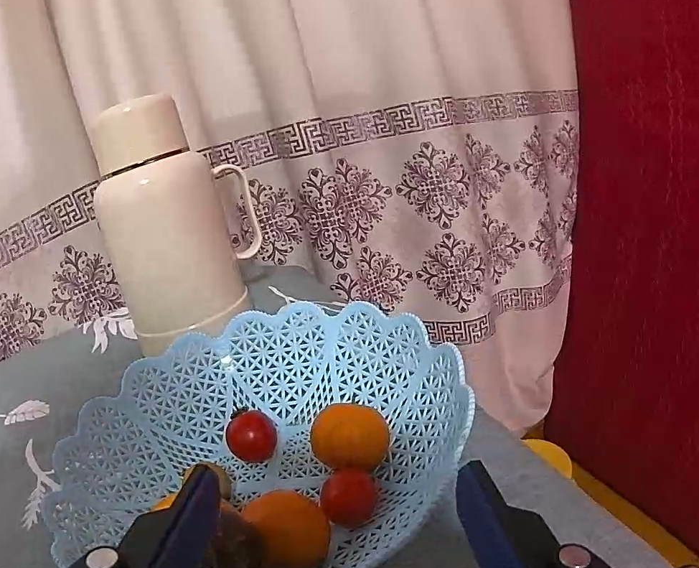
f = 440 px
The spot at x=235, y=215 appears at a camera distance of 0.572 metres.
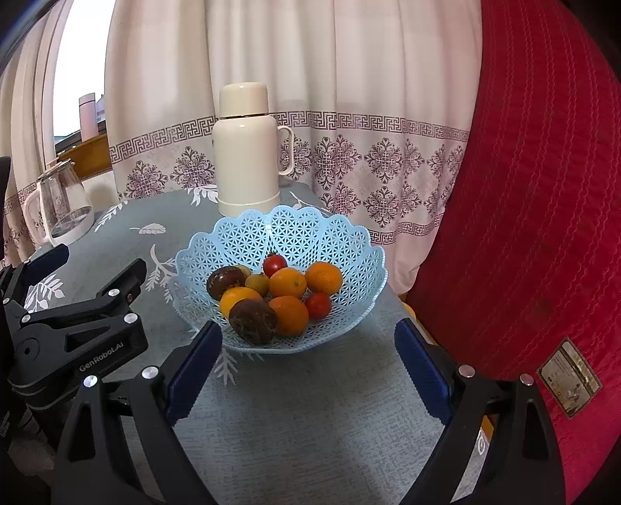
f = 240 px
The spot at x=401, y=207 appears at a camera distance of 0.845 metres.
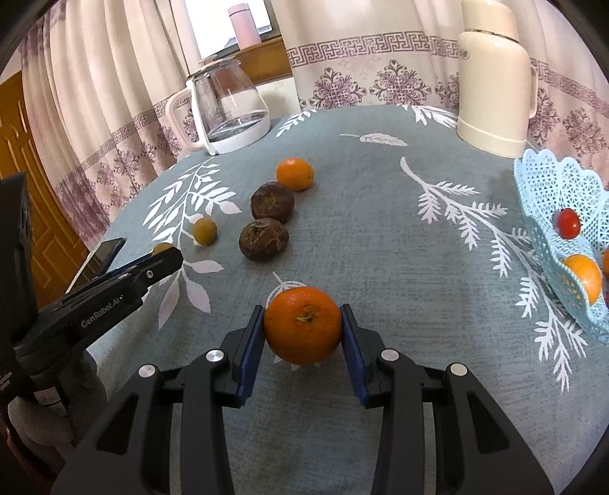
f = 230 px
The spot at x=396, y=353 appears at a camera distance of 0.074 metres.
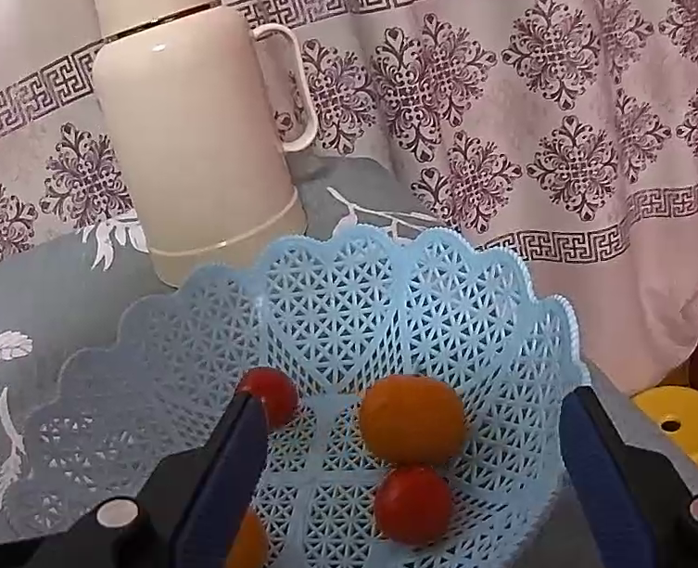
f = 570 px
The spot at x=367, y=562 appears at a camera distance of 0.181 metres.
